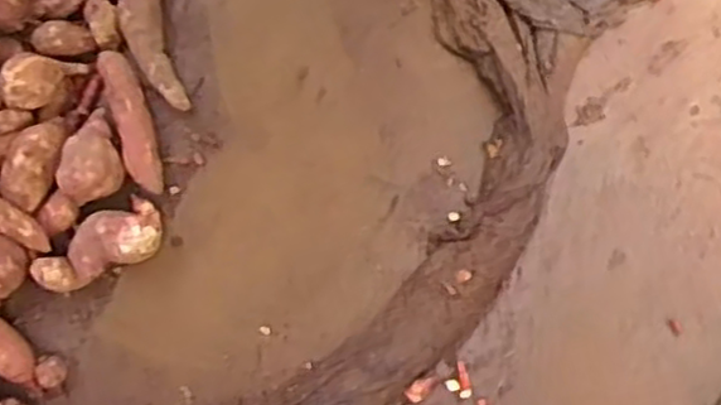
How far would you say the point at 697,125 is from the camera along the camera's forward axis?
1.367 metres

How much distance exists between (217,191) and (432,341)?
409 millimetres

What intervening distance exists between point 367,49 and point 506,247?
404mm

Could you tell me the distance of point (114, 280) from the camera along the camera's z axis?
133.5cm

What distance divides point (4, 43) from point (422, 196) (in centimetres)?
69.7

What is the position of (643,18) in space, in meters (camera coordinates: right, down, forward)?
(0.442, -0.287, 1.406)

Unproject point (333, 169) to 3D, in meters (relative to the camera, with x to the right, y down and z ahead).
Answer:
(-0.041, -0.050, 1.392)

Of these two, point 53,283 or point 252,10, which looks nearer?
point 53,283

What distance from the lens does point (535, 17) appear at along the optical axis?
1384 millimetres

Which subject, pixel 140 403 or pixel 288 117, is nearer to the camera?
pixel 140 403

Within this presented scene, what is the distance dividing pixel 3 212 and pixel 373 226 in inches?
21.48

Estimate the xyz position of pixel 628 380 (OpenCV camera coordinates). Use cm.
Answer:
(37.0, 24.6, 124.7)

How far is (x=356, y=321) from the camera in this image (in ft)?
4.234

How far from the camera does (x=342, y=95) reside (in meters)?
1.422

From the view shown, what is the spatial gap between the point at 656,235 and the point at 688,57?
30.0 centimetres

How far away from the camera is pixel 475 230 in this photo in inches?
50.15

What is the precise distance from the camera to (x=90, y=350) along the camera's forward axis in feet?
4.365

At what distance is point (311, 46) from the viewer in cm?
145.2

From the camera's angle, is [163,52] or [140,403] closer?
[140,403]

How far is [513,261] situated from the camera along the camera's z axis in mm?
1283

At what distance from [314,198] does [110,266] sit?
1.038 ft
